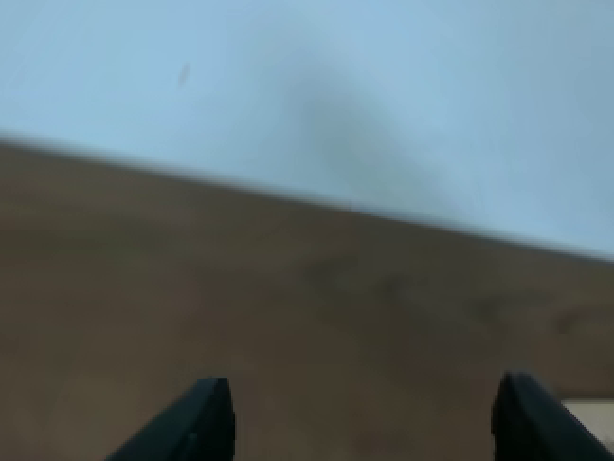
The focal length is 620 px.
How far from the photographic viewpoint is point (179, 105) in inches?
27.52

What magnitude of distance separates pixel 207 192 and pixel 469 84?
0.373 meters

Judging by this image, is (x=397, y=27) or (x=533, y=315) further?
(x=533, y=315)

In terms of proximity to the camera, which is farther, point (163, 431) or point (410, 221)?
point (410, 221)

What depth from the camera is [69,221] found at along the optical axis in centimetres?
77.4

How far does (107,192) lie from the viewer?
0.802m

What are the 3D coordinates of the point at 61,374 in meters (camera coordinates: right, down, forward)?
(-0.250, 0.147, 0.661)

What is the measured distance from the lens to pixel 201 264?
74.2 centimetres

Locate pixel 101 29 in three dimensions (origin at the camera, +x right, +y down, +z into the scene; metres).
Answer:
(-0.211, -0.207, 0.637)

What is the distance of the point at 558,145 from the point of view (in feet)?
2.025

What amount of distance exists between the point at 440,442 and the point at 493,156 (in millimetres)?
302

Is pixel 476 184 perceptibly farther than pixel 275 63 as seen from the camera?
Yes

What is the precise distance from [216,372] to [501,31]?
1.452 ft

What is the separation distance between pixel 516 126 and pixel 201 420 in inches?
23.32

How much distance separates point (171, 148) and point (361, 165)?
235 mm

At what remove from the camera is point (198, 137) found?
2.413ft

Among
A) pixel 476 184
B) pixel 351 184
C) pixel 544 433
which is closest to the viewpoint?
pixel 544 433

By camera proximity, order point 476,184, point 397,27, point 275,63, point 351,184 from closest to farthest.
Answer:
point 397,27 < point 275,63 < point 476,184 < point 351,184

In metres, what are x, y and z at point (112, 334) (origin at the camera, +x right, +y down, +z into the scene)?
(-0.207, 0.111, 0.688)

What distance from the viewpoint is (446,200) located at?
0.722 metres

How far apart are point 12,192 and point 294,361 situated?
1.384ft

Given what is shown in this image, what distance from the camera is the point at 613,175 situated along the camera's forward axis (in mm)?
633

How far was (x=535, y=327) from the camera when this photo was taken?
0.702 m
